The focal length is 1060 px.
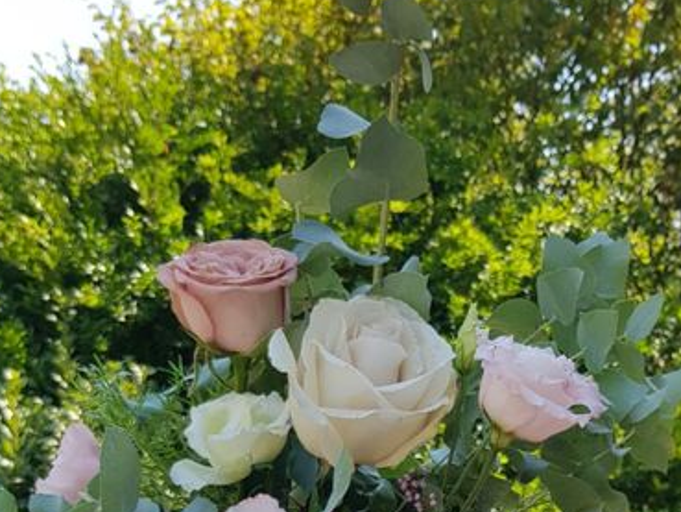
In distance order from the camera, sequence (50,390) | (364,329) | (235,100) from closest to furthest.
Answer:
(364,329), (50,390), (235,100)

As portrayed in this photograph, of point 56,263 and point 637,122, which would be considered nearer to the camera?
point 56,263

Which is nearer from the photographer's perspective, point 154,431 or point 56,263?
point 154,431

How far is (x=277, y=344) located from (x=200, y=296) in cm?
7

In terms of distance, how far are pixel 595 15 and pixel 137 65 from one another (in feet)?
4.38

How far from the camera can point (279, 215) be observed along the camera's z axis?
2.47 m

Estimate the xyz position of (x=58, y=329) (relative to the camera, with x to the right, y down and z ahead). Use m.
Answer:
(-0.63, 0.16, 2.36)

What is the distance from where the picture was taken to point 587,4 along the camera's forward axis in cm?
314

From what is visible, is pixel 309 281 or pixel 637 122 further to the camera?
pixel 637 122

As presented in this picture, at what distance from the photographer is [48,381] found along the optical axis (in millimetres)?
2299

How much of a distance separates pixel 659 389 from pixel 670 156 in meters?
2.53

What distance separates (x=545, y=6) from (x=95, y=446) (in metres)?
2.65

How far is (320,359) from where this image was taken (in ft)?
2.20

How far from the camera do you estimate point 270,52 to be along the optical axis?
3199 mm

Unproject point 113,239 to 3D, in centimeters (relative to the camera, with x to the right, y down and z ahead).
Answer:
(-51, -4, 240)

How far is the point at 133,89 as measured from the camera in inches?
108

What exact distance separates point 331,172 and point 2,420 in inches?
60.4

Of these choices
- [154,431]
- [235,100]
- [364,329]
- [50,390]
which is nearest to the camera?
[364,329]

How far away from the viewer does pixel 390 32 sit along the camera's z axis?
0.83 metres

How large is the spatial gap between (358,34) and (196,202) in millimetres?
1054

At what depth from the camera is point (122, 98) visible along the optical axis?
2.66 m

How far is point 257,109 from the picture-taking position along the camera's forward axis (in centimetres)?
298

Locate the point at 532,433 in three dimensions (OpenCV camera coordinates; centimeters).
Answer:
(12, 11, 68)
